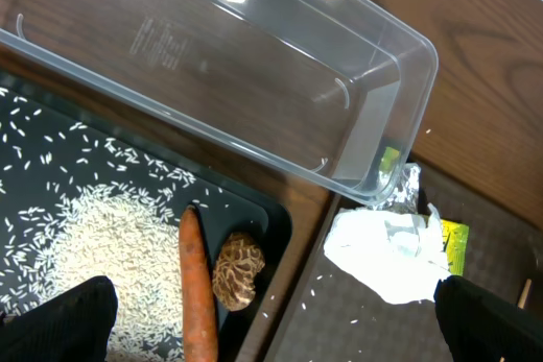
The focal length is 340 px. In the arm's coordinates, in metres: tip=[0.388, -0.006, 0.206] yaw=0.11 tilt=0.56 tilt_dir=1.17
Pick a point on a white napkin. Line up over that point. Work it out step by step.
White napkin: at (383, 246)
Going straight down, the gripper lands at: (206, 219)
Offset right in the picture ≈ 0.156 m
Offset up in the picture ≈ -0.025 m
Picture right, in the arm's axes = (cos(yaw), sin(yaw)) = (cos(0.11), sin(0.11)) = (0.994, 0.110)
Picture up, in the arm's axes = (-sin(yaw), cos(yaw)) = (-0.110, 0.994)
Move = offset right × picture right + offset up × picture up = 0.156 × (0.994, 0.110) + (-0.025) × (-0.110, 0.994) = (0.158, -0.008) m
Target = tip + move = (0.388, -0.006) + (0.158, -0.008) = (0.546, -0.014) m
Length of the move = √(0.158² + (-0.008)²) = 0.158 m
Lined up to begin with (within 0.02 m)? 0.158 ≥ 0.02, so no
